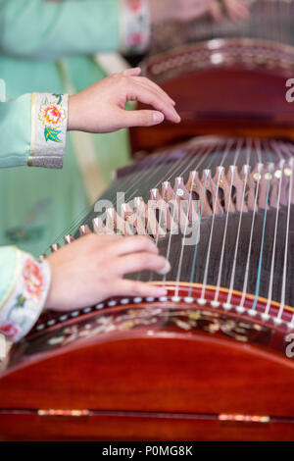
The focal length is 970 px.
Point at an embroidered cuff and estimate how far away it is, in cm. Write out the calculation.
Location: (48, 129)
Edges: (46, 167), (50, 93)
Span in the image = √((50 − 46)² + (167 − 93)²) = 74 px
Physical span ≈ 12.0 cm
Depth = focal length × physical span ÷ span in the image = 970 × 12.0 ÷ 74 = 157.3 cm
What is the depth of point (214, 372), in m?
1.381
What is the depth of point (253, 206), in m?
1.732
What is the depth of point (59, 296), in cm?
141.4
